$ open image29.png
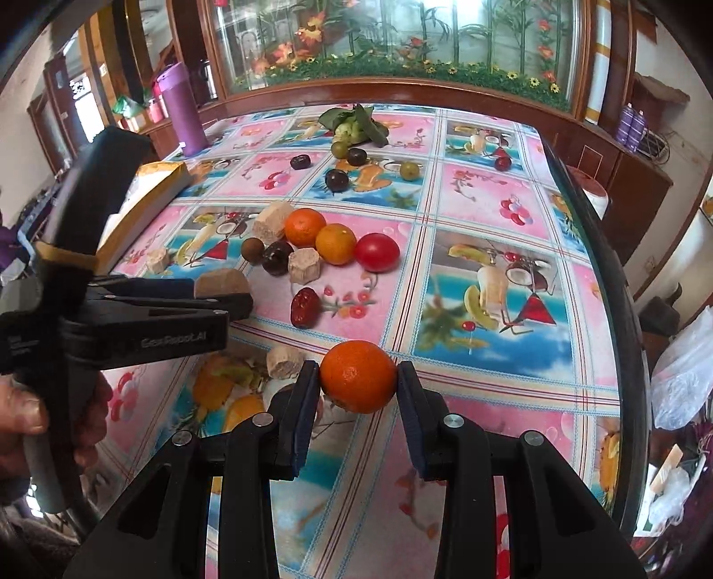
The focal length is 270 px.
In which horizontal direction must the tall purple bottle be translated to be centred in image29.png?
Right.
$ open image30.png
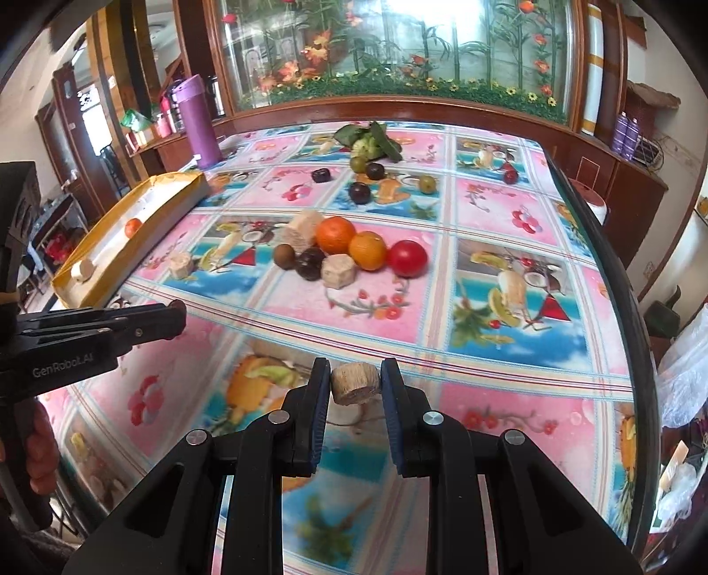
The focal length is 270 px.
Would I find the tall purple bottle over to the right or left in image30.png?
Left.
